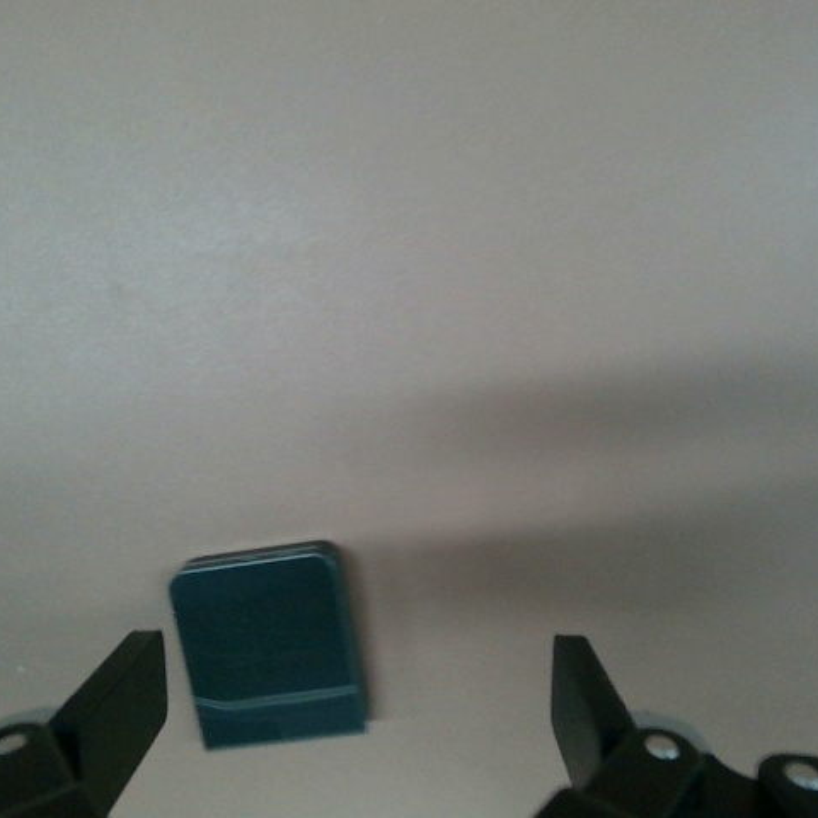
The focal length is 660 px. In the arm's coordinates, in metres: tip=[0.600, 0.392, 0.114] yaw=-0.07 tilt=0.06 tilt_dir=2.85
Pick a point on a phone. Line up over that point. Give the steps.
Phone: pixel (266, 646)
Spot straight below the gripper: (396, 524)
Error right in the image: about -0.053 m
Error up in the image: about -0.048 m
Image right, in the arm's axes = (cos(yaw), sin(yaw)) = (cos(-0.07), sin(-0.07)) = (0.998, -0.070)
Image up, in the arm's axes = (-sin(yaw), cos(yaw)) = (0.070, 0.998)
Move = error right * image right + error up * image up = -0.053 * (0.998, -0.070) + (-0.048) * (0.070, 0.998) = (-0.056, -0.044) m
New position = tip + move = (0.600, 0.392) + (-0.056, -0.044) = (0.544, 0.348) m
Distance to move = sqrt((-0.056)^2 + (-0.044)^2) = 0.071 m
Lined up already (within 0.02 m)? 0.071 >= 0.02, so no
